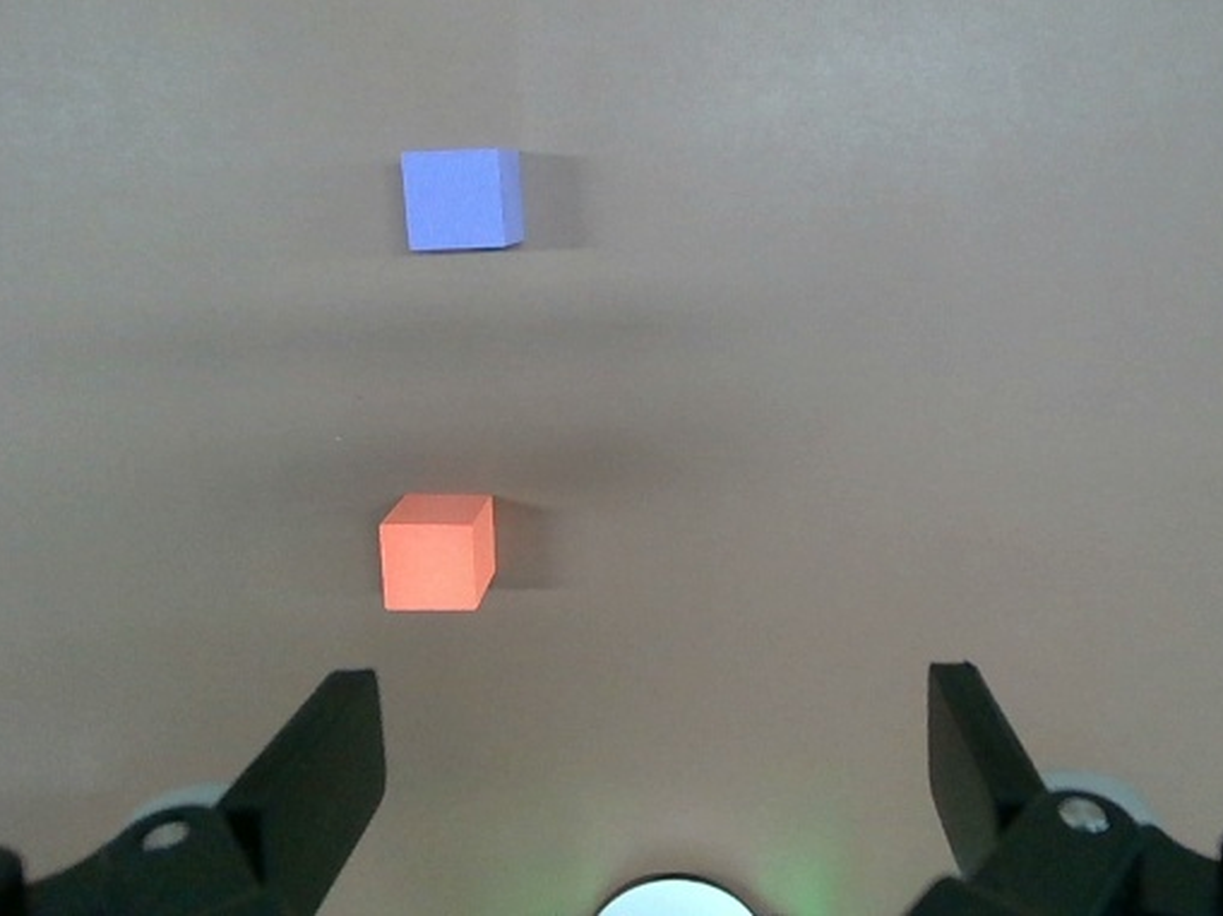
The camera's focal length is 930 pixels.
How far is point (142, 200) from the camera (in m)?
0.629
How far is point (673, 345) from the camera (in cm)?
64.6
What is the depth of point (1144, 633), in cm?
68.5
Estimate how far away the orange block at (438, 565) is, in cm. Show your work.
Physical size ≈ 8.1 cm
Opposite edges: (438, 494), (438, 611)
Size in pixels = 611 - 494 = 117 px
Depth = focal length · physical size / size in pixels = 930 · 8.1 / 117 = 64.4 cm
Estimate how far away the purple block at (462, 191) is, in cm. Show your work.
Physical size ≈ 6.1 cm
Opposite edges: (461, 151), (466, 252)
Size in pixels = √((466 - 461)² + (252 - 151)²) = 101 px
Depth = focal length · physical size / size in pixels = 930 · 6.1 / 101 = 56.2 cm
